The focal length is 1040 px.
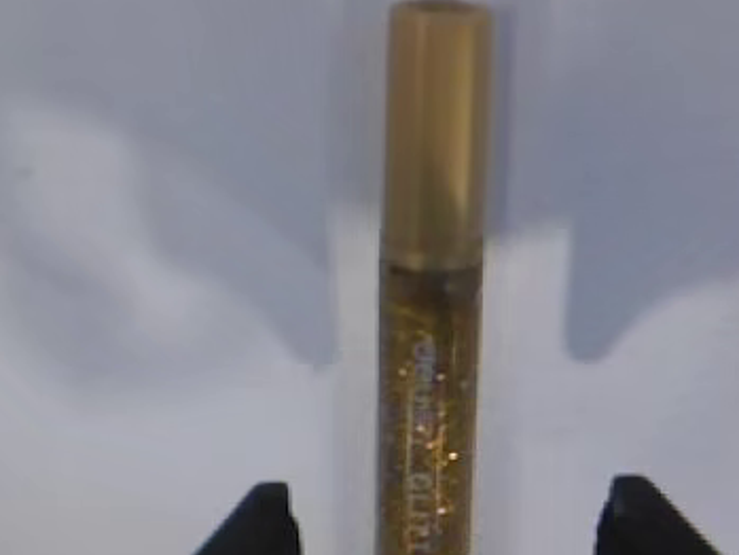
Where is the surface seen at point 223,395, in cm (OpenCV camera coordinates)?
(-2.2, 1.8, 16.0)

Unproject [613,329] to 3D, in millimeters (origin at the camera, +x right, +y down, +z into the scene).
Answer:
(35, 8, 148)

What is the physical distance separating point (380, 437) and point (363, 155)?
41 millimetres

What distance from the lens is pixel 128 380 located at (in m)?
0.161

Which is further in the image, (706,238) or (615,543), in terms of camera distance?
(706,238)

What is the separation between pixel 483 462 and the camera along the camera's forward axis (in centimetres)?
16.0

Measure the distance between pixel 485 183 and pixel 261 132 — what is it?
1.24 inches

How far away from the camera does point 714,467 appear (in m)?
0.156

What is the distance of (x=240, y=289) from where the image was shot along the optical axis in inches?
5.99

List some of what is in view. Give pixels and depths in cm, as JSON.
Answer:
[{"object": "glitter glue stick", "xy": [430, 397], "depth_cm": 14.2}]

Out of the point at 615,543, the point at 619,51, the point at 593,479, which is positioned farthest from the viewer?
the point at 593,479

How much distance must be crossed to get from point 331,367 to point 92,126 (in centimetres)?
4.8

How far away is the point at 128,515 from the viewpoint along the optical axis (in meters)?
0.171

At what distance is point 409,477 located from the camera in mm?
148

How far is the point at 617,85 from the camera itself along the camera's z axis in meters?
0.135

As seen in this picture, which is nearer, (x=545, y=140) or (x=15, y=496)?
(x=545, y=140)

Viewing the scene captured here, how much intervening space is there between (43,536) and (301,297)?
6.2 cm

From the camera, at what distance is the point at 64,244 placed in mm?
153
